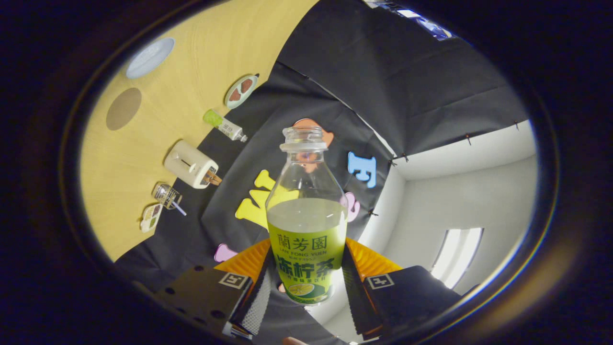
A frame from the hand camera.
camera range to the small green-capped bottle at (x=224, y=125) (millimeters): 496
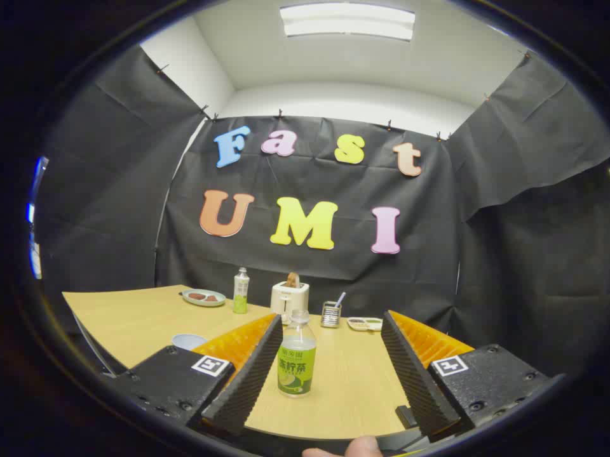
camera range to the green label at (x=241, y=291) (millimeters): 747
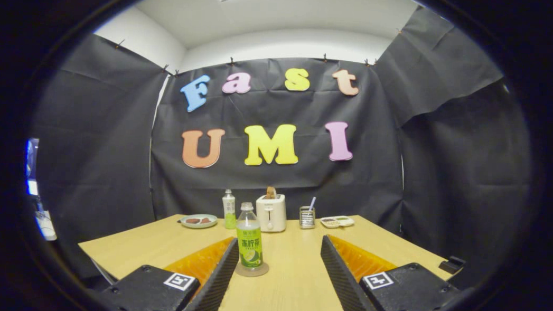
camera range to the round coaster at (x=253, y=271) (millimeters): 328
